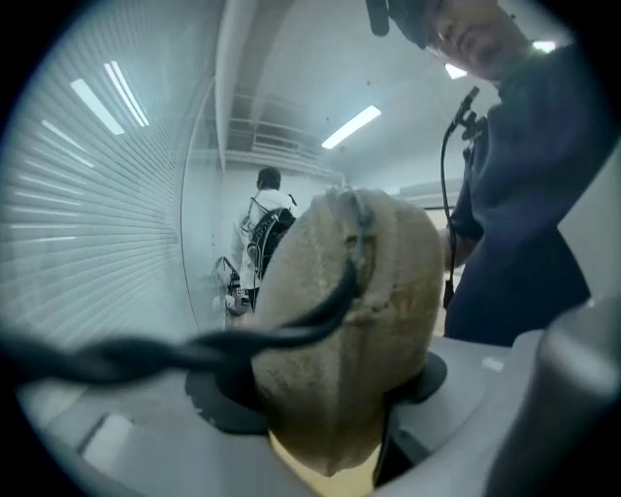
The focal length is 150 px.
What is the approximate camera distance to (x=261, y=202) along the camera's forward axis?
0.850 meters

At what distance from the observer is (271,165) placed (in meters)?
2.821

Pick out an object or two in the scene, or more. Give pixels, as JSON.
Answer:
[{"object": "black twisted cord", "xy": [147, 351]}]

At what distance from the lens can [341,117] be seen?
208.4cm

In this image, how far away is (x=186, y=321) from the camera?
0.547 metres

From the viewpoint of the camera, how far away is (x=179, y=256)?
0.586 m

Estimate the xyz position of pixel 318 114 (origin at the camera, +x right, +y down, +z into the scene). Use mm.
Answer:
(67, -2390, 2011)

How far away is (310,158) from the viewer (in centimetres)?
325.6

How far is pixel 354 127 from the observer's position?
6.172 feet

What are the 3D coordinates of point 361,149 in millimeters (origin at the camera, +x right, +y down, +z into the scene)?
(1111, -2428, 3003)

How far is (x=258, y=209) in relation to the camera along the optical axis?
84.4 cm
